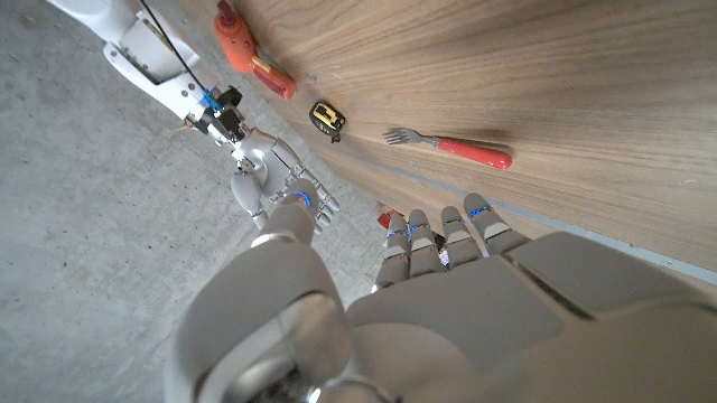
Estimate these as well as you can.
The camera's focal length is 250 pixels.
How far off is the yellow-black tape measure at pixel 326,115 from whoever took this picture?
0.459 m
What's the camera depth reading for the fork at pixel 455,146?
0.276 m
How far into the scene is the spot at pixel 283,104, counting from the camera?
0.712 m
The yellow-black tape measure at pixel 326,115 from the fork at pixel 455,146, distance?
0.267 m
